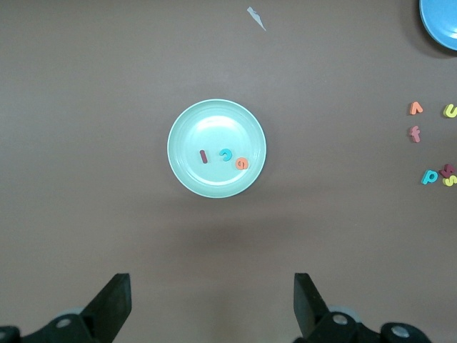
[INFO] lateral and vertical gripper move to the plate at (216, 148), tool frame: 2 cm left, then 8 cm up
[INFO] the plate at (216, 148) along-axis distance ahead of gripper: 41 cm
